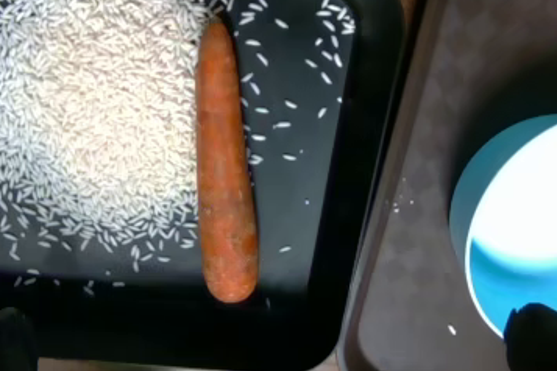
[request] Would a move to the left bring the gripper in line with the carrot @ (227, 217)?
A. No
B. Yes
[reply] B.
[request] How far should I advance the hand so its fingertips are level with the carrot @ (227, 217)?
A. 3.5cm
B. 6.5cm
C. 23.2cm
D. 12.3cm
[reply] D.
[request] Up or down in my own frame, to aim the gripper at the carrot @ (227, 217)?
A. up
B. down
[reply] B.
